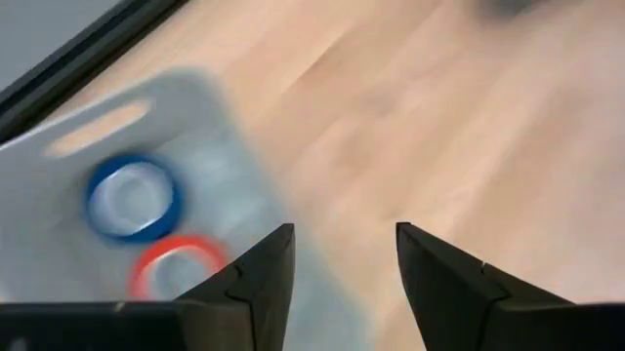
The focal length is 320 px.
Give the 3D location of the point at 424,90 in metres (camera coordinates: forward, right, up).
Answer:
(0.293, 0.102, 0.082)

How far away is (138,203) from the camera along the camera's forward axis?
7.84 inches

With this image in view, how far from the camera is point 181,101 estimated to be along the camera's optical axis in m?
0.20

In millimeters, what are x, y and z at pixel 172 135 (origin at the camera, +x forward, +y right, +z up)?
(235, -106, 33)

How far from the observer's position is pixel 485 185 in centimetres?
28.8

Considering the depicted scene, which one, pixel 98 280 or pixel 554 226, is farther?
pixel 554 226

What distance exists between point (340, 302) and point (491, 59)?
0.901 ft

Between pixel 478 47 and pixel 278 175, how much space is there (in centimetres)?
23.8

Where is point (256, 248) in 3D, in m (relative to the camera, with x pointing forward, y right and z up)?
(0.084, -0.016, -0.019)

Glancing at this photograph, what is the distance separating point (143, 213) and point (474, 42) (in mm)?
330

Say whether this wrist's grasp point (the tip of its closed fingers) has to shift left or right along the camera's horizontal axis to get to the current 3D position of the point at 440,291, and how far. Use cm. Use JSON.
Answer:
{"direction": "right", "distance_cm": 2.0}

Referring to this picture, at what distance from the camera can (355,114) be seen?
0.28m

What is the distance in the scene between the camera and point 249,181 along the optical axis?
0.811 ft

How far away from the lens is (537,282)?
28.2 cm

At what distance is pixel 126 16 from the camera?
24.0cm

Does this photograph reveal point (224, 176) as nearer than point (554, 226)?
Yes

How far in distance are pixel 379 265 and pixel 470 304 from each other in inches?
7.89

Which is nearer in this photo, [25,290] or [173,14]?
[25,290]

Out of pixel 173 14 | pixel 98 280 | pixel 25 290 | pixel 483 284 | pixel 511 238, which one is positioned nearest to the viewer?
pixel 483 284

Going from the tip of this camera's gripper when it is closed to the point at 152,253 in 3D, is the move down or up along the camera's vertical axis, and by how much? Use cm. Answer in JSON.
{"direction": "down", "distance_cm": 2.9}

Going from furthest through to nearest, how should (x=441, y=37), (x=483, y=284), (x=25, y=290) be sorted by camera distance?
(x=441, y=37) > (x=25, y=290) > (x=483, y=284)

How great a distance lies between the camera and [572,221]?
0.30m

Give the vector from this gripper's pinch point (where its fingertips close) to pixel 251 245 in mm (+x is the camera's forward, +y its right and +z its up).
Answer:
(131, -58, -32)

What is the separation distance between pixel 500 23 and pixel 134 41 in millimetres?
346

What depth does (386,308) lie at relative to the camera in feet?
0.83

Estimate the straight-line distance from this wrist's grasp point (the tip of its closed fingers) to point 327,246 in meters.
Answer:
0.15

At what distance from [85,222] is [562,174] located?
41.3cm
